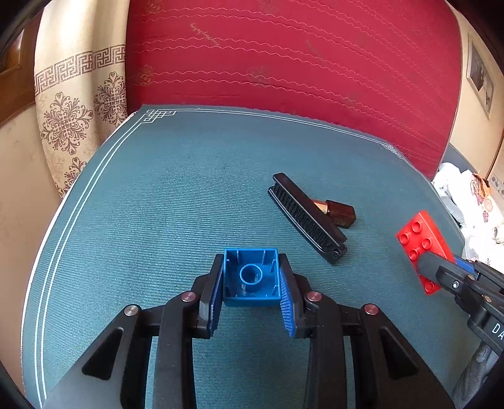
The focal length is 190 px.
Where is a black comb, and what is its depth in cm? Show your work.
Location: (317, 227)
Edge pixels: (295, 227), (317, 206)
Size in the image = sqrt((317 - 295)^2 + (227 - 206)^2) = 30 px
Real size: about 2.8 cm
Depth = focal length * real size / size in the image = 190 * 2.8 / 30 = 17.7 cm
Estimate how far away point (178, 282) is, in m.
0.128
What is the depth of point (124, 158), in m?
0.222
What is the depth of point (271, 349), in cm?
10.6
